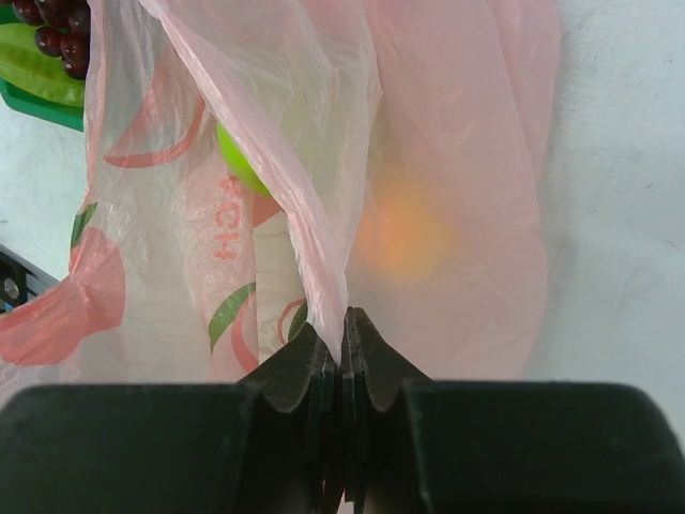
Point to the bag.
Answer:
(322, 161)

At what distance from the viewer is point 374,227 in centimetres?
30.8

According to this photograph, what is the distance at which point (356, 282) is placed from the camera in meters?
0.327

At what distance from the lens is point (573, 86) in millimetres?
230

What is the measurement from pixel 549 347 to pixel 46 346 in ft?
0.938

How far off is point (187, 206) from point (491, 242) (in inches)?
7.50

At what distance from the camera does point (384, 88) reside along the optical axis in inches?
10.90

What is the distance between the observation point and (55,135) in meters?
0.448

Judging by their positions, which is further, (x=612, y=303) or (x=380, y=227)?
(x=380, y=227)

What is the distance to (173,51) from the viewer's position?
9.00 inches

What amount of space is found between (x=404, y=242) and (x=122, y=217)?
18.0 centimetres

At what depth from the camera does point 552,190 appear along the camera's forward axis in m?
0.249

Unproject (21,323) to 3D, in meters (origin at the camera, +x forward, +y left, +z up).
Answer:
(0.192, 0.147, -0.031)

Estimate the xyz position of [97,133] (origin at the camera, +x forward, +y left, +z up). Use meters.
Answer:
(0.220, 0.128, 0.065)

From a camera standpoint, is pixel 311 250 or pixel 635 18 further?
pixel 635 18

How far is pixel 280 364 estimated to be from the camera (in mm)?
89

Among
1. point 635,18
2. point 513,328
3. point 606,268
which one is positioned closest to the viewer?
point 635,18

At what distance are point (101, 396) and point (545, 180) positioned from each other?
26.4 centimetres
